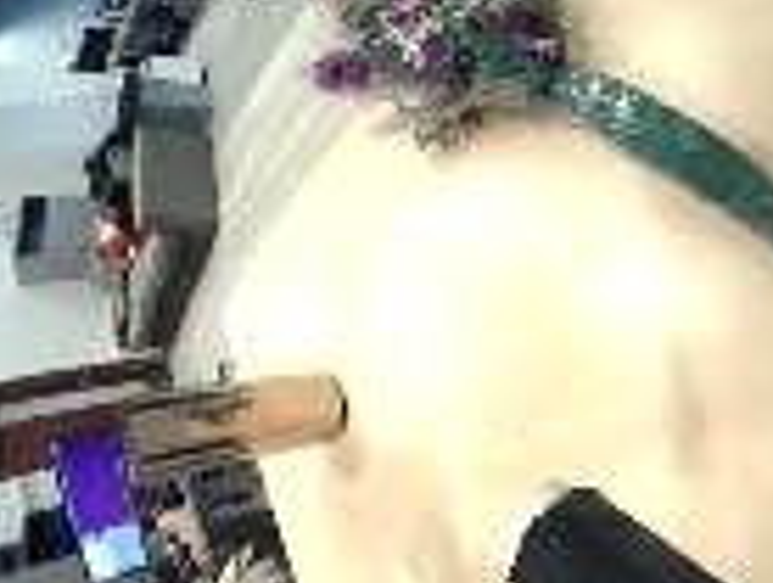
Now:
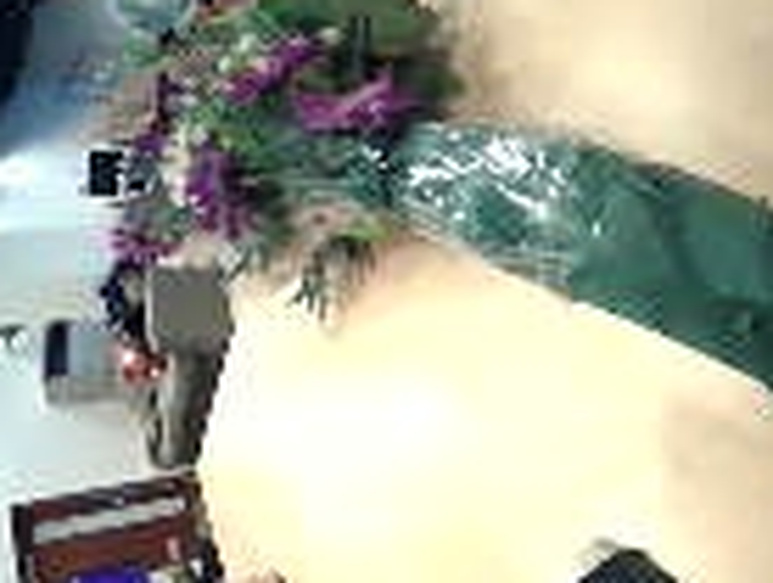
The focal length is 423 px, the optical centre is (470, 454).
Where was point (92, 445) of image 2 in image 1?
[57, 326]
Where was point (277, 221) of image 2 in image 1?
[465, 86]
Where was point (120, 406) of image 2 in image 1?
[87, 286]
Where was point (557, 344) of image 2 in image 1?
[605, 183]
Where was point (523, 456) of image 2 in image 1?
[577, 241]
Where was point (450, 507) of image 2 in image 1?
[522, 276]
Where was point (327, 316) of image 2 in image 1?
[432, 160]
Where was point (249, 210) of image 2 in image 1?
[453, 75]
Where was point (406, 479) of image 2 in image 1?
[488, 263]
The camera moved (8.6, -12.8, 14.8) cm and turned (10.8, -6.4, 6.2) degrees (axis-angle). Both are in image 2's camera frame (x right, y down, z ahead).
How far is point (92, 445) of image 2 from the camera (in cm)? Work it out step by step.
Same point in image 1: (57, 326)
Lens distortion: too large to triangulate
Estimated depth ≈ 308.4 cm
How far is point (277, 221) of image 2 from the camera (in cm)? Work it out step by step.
Same point in image 1: (465, 86)
Lens distortion: too large to triangulate
Estimated depth ≈ 16.6 cm
